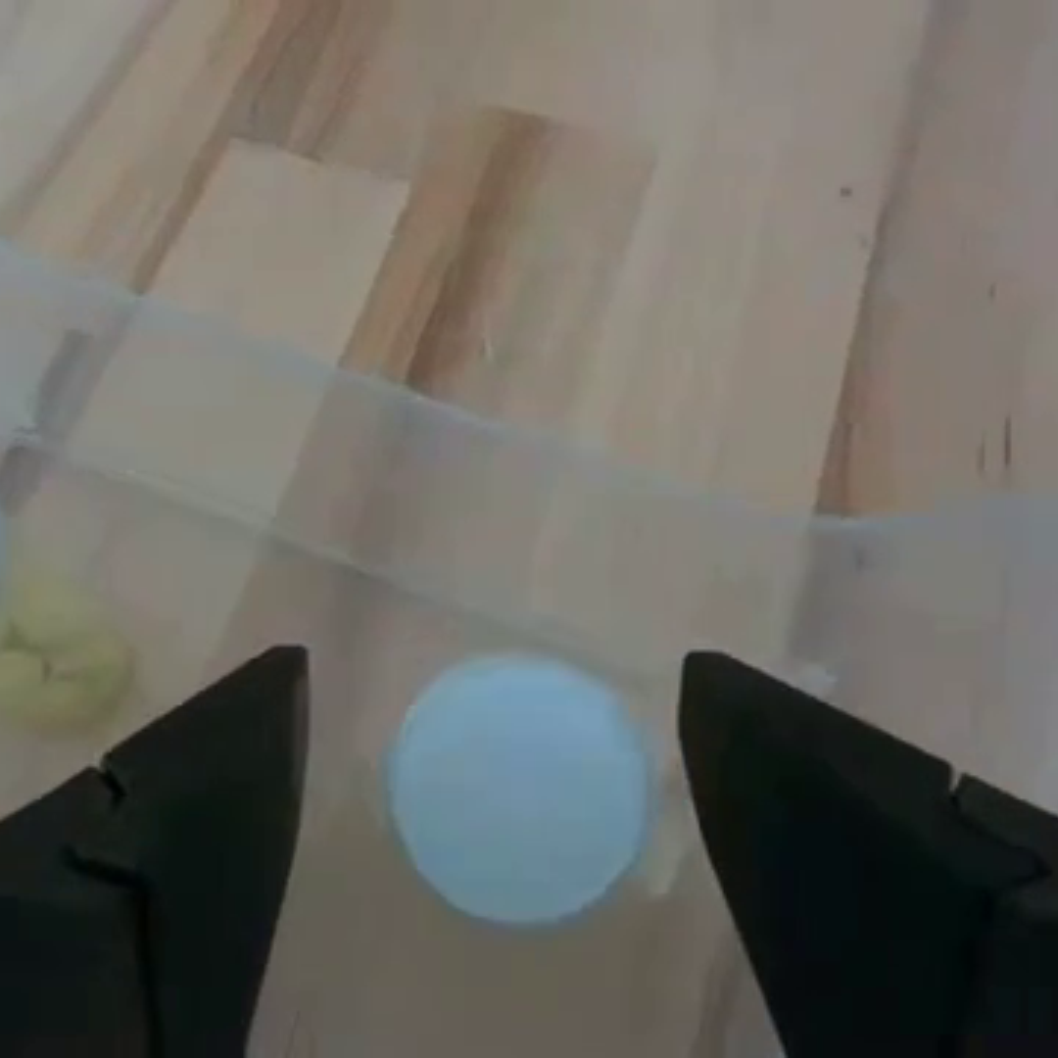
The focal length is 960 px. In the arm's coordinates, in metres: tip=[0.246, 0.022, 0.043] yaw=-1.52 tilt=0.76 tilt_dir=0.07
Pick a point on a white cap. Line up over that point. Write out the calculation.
White cap: pixel (512, 792)
Going straight down, the gripper lands at: (512, 704)
Offset right in the picture ≈ -0.001 m
Offset up in the picture ≈ -0.012 m
Picture right, in the arm's axes = (cos(yaw), sin(yaw)) = (cos(-1.52), sin(-1.52)) = (0.051, -0.999)
Picture up, in the arm's axes = (-sin(yaw), cos(yaw)) = (0.999, 0.051)
Move = offset right * picture right + offset up * picture up = -0.001 * (0.051, -0.999) + (-0.012) * (0.999, 0.051) = (-0.012, 0.000) m
Target = tip + move = (0.246, 0.022) + (-0.012, 0.000) = (0.234, 0.022) m
Length of the move = sqrt((-0.012)^2 + 0.000^2) = 0.012 m
Already lined up (within 0.02 m)? 0.012 < 0.02, so yes
